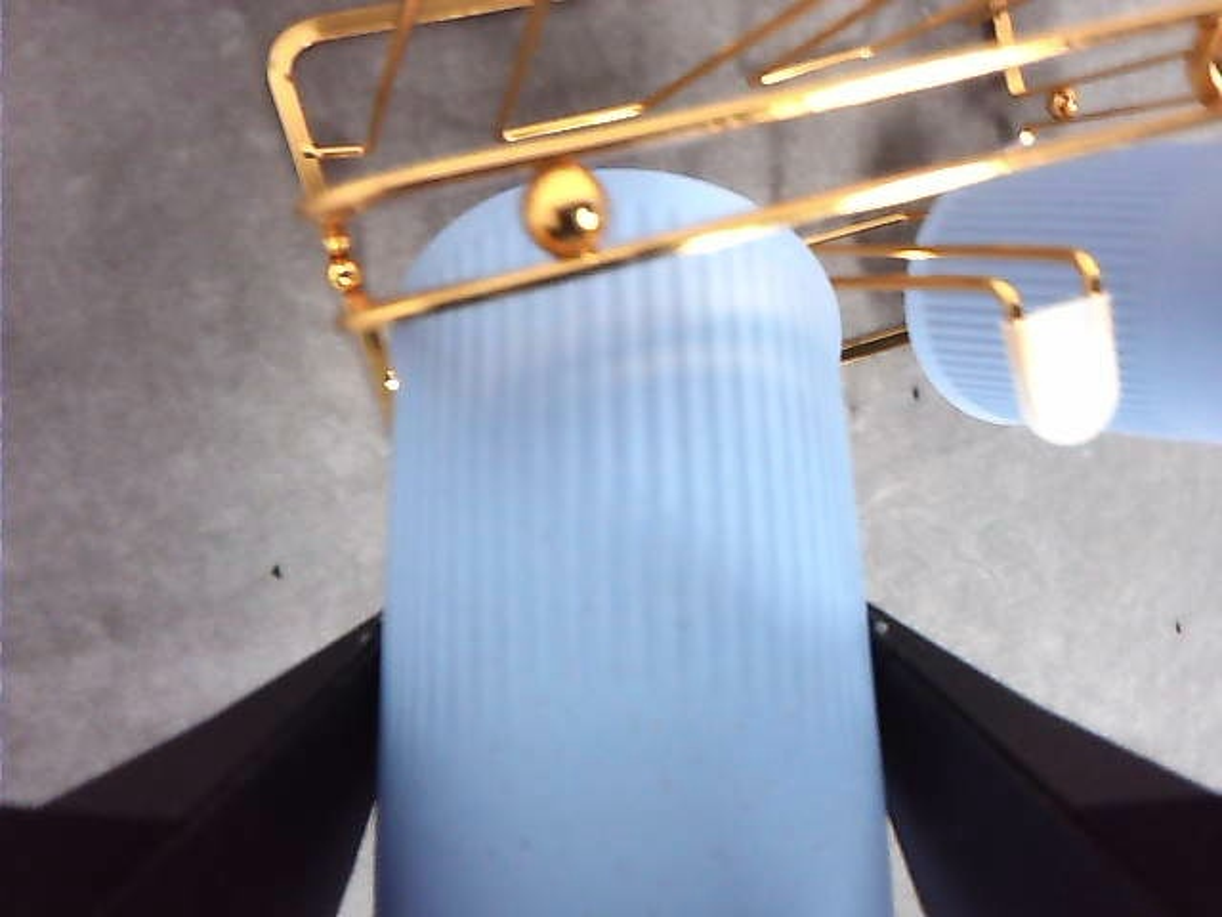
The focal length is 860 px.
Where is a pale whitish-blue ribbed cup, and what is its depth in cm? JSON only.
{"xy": [631, 692], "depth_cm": 8.7}
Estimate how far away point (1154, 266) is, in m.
0.189
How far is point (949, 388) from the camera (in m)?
0.262
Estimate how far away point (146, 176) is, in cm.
23.2
